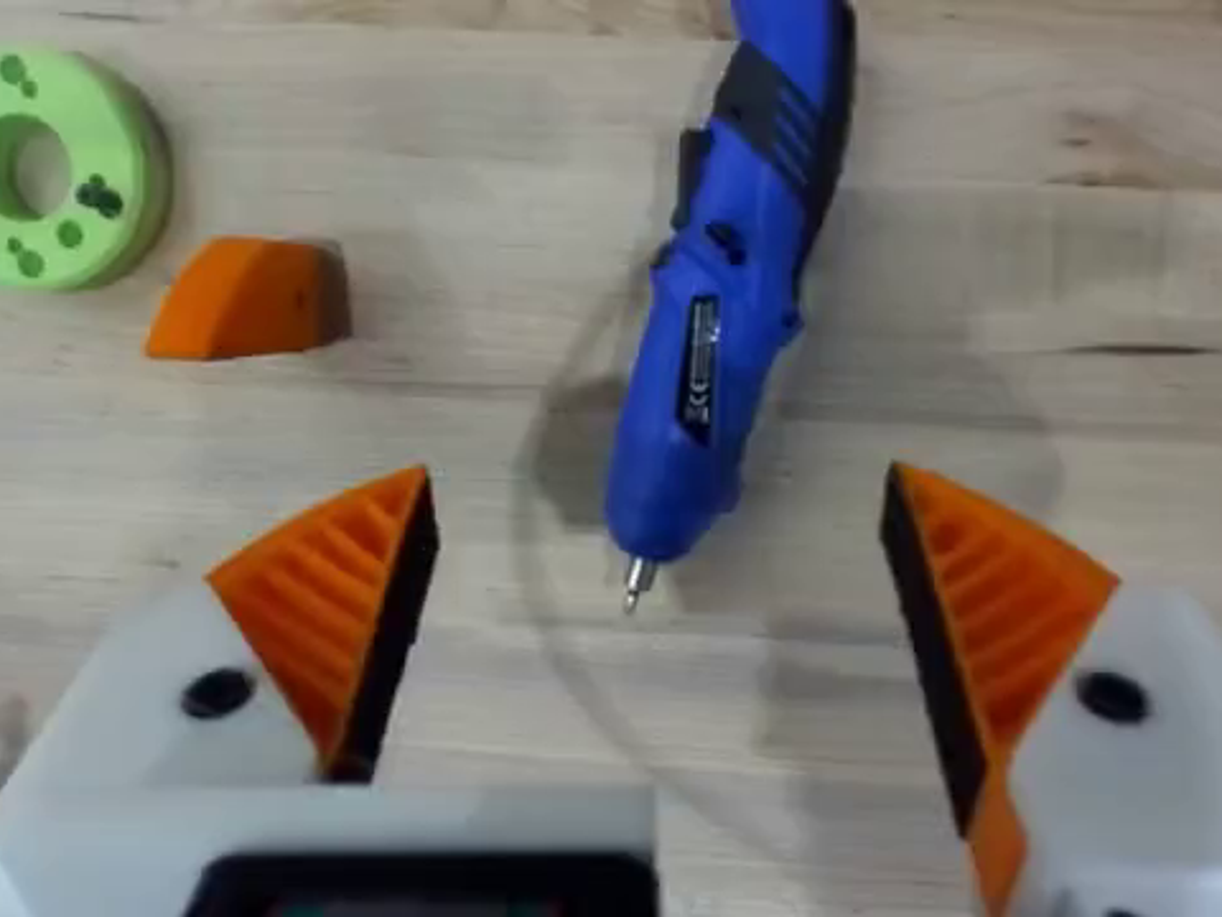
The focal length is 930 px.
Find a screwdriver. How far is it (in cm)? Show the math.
Position in the image: (721, 304)
Edge pixels: (650, 283), (801, 318)
Apparent span = sqrt((801 - 650)**2 + (318 - 283)**2) = 155 px
True span ~ 5.4 cm
Depth = focal length * true span / apparent span = 930 * 5.4 / 155 = 32.4 cm
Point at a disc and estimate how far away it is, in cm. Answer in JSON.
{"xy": [42, 166], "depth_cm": 35.7}
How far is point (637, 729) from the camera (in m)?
0.377
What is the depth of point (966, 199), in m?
0.341
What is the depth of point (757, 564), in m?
0.365
